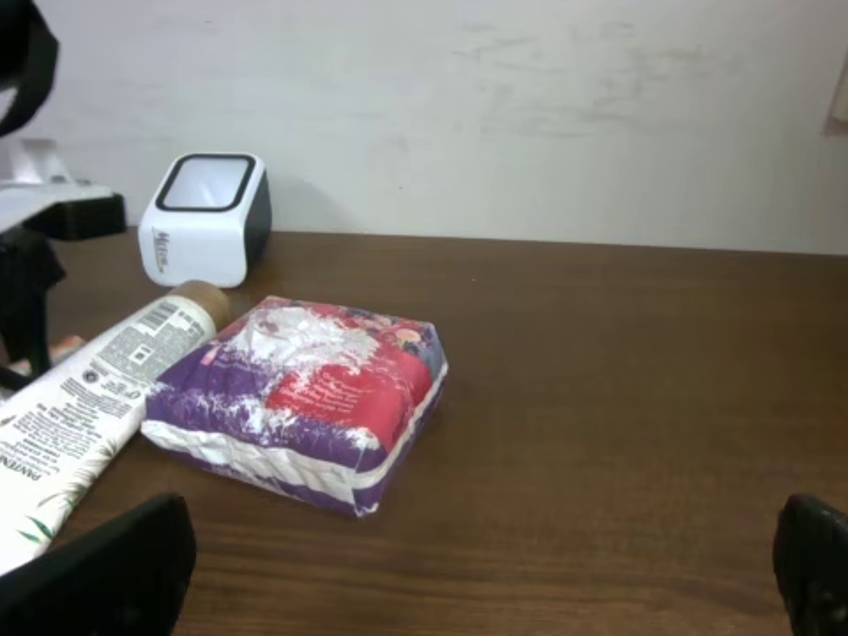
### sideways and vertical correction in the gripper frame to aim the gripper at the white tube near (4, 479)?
0.224m to the left, then 0.111m down

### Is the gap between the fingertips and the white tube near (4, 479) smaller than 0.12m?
No

